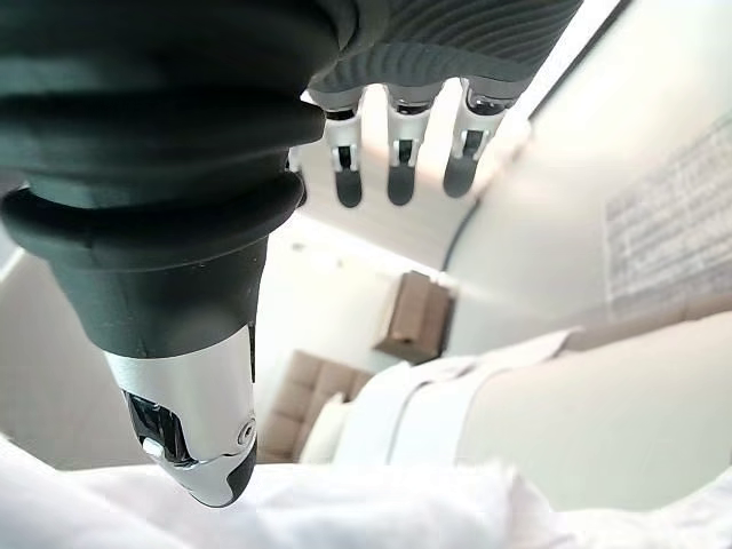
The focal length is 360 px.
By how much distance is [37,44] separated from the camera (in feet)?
0.128

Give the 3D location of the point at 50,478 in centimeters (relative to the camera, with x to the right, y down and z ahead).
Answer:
(-12.8, 7.9, 15.1)

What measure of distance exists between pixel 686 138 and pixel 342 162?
1.291m

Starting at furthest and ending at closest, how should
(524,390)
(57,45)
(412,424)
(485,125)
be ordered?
(412,424) > (524,390) > (485,125) > (57,45)

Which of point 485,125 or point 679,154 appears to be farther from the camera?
point 679,154

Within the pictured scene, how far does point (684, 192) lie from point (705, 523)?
3.267ft

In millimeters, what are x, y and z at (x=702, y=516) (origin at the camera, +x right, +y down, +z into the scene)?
(271, 173, 272)

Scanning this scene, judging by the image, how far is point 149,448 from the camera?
0.080 m

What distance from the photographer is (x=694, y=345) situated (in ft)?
1.202

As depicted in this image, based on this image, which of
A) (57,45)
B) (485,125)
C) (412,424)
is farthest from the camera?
(412,424)

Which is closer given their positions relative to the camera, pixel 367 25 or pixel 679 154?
pixel 367 25

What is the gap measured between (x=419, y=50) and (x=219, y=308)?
0.063 m

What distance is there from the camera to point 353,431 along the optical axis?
133.7 centimetres

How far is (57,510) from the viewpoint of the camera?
13.8cm

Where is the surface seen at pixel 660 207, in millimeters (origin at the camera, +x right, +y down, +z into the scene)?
(850, -234, 990)

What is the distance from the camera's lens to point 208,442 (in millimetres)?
81

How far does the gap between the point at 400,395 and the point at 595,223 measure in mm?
887

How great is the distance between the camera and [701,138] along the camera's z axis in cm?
94.0

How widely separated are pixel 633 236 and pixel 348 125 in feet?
4.029

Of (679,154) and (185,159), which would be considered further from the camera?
(679,154)

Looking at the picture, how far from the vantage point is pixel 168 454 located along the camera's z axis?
0.265 feet

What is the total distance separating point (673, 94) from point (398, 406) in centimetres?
128.3

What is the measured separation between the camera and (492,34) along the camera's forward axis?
69 mm
